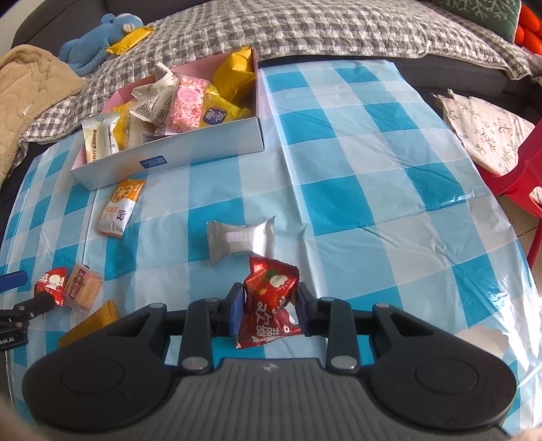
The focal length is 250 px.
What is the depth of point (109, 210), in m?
0.25
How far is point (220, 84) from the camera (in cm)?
27.6
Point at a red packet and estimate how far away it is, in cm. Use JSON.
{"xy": [271, 282], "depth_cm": 13.2}
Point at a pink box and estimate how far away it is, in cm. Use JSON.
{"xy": [241, 136], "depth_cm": 24.0}
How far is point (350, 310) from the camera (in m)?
0.09
